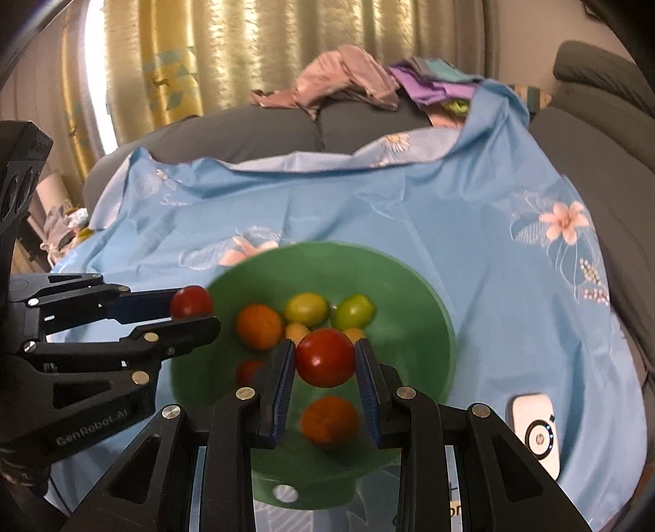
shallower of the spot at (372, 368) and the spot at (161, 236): spot at (372, 368)
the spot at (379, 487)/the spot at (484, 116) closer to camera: spot at (379, 487)
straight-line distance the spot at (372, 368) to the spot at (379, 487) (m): 0.129
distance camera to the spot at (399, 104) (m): 0.489
